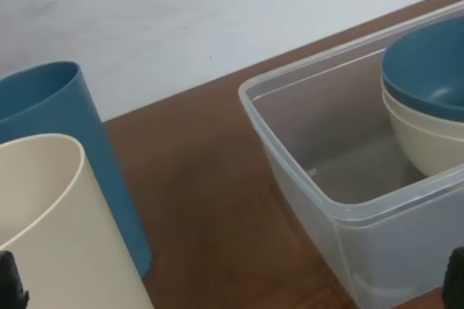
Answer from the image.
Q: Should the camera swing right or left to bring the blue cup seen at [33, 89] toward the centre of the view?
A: Left
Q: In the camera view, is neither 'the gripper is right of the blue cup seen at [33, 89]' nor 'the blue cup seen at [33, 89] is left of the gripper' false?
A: Yes
